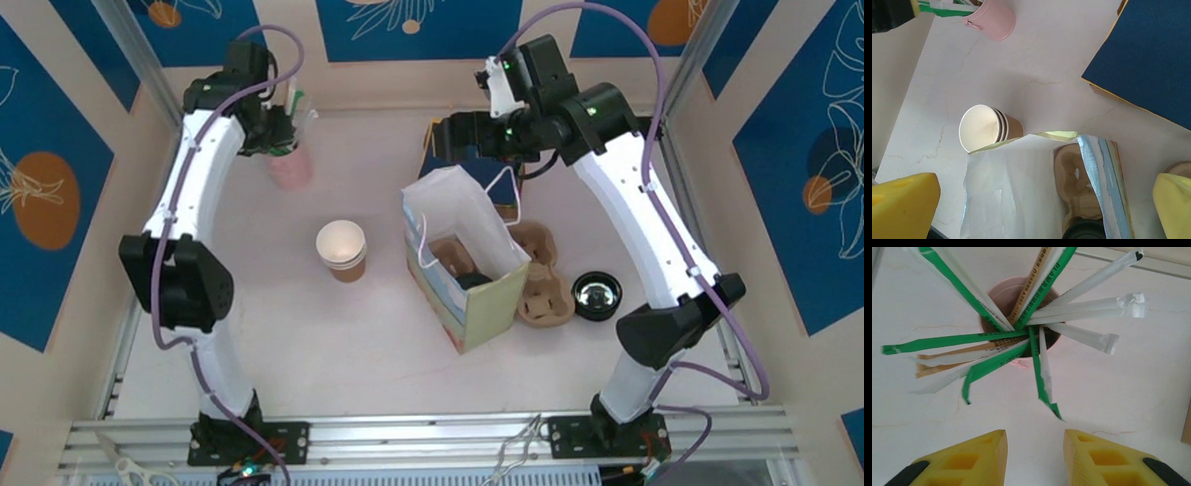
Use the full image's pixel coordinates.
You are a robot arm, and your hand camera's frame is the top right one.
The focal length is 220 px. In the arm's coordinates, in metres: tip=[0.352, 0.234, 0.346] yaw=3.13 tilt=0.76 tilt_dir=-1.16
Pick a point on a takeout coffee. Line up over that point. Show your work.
Takeout coffee: at (1083, 230)
Where the gripper would land: (1080, 172)
Gap right in the image ~ -0.035 m
Gap up in the image ~ -0.089 m
Image right, in the arm's axes = (cos(yaw), sin(yaw)) = (cos(3.13), sin(3.13)) = (-1.000, 0.012)
Image up, in the arm's axes = (-sin(yaw), cos(yaw)) = (-0.012, -1.000)
Move = gap right * image right + gap up * image up = -0.035 * (-1.000, 0.012) + (-0.089) * (-0.012, -1.000) = (0.036, 0.089) m
New position = tip + move = (0.352, 0.234) + (0.036, 0.089) = (0.388, 0.323) m
Length of the move = sqrt(0.036**2 + 0.089**2) = 0.096 m
Lined up before moving (within 0.02 m)? 0.096 >= 0.02, so no
